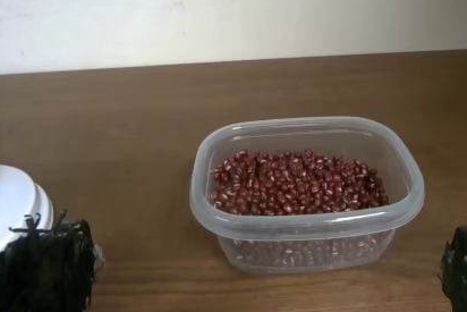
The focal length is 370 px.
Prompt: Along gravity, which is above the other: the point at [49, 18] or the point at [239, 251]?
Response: The point at [49, 18].

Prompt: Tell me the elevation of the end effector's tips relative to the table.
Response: 7 inches.

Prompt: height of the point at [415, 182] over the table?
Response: 3 inches.

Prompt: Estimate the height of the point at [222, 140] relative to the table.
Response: 3 inches.

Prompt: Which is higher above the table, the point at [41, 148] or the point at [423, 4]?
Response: The point at [423, 4].

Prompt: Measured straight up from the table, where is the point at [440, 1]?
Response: 3 inches.

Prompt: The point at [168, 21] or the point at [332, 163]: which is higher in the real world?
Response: The point at [168, 21].

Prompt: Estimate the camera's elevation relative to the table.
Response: 10 inches.

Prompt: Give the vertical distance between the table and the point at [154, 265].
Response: 0 inches.

